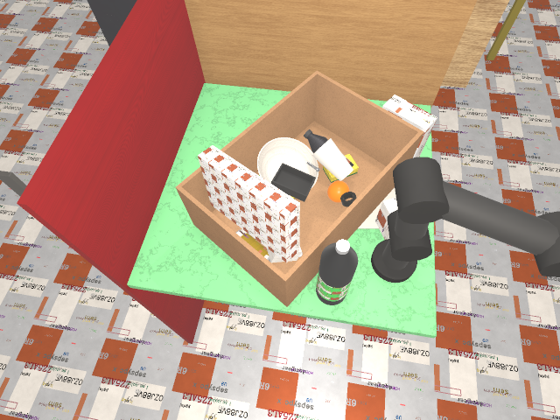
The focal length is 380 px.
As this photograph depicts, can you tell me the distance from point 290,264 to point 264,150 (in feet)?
1.140

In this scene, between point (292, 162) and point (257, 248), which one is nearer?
point (257, 248)

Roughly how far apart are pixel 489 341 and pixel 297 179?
1391 mm

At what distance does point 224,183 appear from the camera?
1001 millimetres

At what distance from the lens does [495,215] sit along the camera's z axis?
760 mm

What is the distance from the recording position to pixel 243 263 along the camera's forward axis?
3.596 ft

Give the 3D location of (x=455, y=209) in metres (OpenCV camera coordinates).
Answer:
(0.350, -0.001, 0.766)

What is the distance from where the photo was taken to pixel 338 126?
134.9 centimetres

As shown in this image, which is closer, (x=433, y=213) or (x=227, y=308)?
(x=433, y=213)

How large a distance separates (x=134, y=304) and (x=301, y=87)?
4.687 ft

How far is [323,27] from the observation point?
49.96 inches

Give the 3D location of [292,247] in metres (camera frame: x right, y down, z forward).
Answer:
(0.033, 0.098, 1.008)

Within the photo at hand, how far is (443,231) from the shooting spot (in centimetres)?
213.3

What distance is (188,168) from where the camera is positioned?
4.400 feet

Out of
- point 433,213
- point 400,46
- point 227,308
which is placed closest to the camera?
point 433,213

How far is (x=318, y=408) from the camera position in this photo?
1.720m

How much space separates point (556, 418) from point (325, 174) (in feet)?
4.964

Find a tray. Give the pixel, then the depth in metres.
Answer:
(293, 182), 1.116 metres

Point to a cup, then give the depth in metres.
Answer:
(333,160), 1.107 metres

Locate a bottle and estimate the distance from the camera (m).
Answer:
(336, 272), 0.879 m

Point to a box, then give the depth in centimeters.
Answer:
[252, 203], 95.7 centimeters
